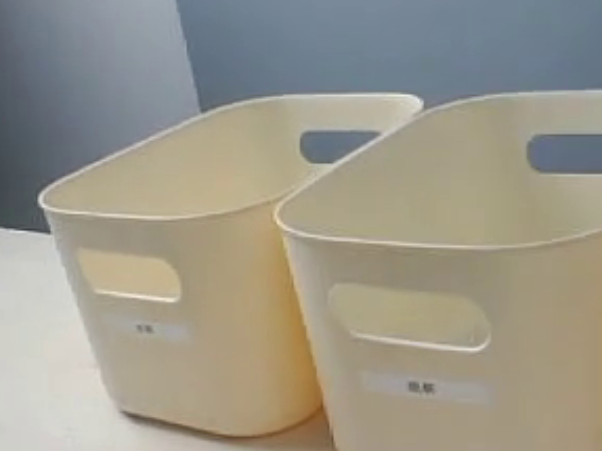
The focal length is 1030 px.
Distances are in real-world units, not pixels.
Euclidean the point at (401, 426)–the point at (584, 55): 58.4 cm.
the point at (489, 57) z distance from camera: 104.0 cm.
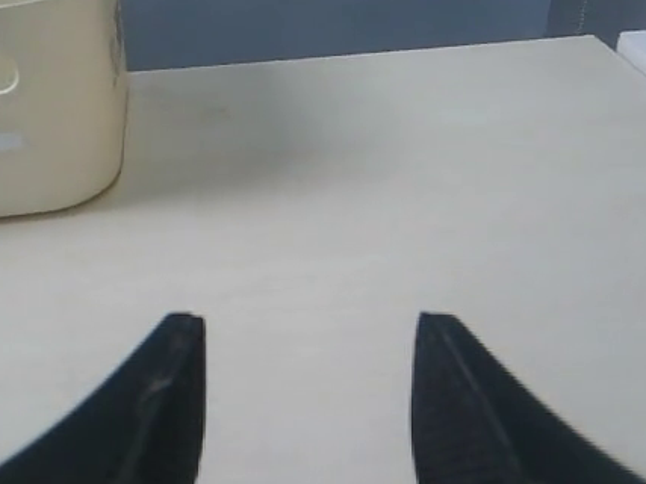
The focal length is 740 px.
Euclidean the point at (327, 144)–the point at (221, 483): 28.4 cm.
the point at (221, 483) z distance from camera: 32.2 cm.
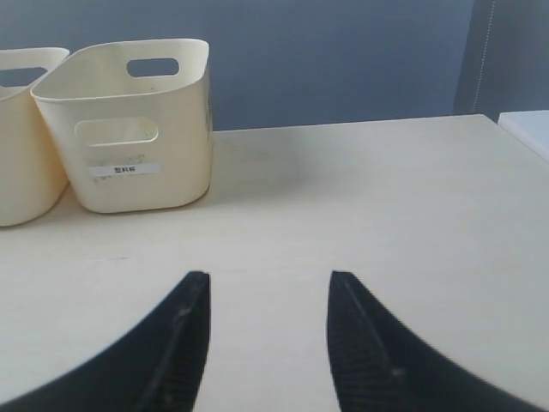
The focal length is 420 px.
Euclidean the point at (313, 107)–the point at (251, 241): 60.7 cm.
the point at (62, 395) z distance from camera: 6.2 cm.
